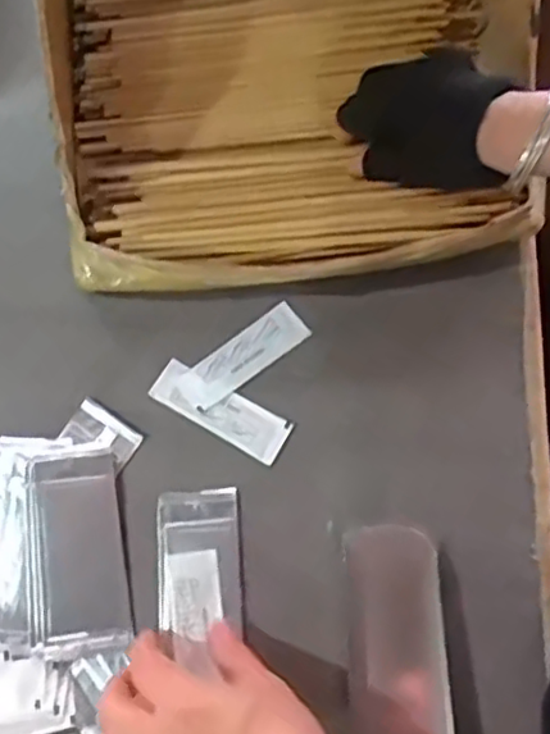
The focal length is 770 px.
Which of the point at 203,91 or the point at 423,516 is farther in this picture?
the point at 203,91

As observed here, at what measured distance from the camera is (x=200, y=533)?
47.1cm

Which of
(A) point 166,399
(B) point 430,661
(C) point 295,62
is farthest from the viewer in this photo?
(C) point 295,62

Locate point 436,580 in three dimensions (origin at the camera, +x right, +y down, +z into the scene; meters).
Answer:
(0.095, 0.126, 0.459)

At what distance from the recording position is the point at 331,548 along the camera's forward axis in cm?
47.0

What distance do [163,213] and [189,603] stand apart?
9.88 inches

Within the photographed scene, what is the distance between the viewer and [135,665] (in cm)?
41.4

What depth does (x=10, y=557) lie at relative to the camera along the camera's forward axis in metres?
0.47

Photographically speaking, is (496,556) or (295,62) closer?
(496,556)

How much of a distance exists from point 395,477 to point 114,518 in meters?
0.18

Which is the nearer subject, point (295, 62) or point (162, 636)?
point (162, 636)

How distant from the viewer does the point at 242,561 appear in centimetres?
46.7

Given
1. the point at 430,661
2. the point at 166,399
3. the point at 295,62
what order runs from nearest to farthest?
1. the point at 430,661
2. the point at 166,399
3. the point at 295,62

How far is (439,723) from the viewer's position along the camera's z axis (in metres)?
0.43

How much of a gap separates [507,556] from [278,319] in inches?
8.07

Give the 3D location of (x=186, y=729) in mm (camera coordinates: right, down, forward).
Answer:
(-42, 173, 369)

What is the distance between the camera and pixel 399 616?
453 mm

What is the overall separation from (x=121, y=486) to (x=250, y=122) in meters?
0.27

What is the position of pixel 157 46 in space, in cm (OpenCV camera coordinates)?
(-8.5, -23.1, 55.0)

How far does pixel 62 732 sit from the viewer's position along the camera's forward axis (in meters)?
0.43

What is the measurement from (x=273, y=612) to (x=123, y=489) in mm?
119

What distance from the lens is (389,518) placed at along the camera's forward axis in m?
0.47

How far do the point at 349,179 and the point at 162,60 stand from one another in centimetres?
16.6
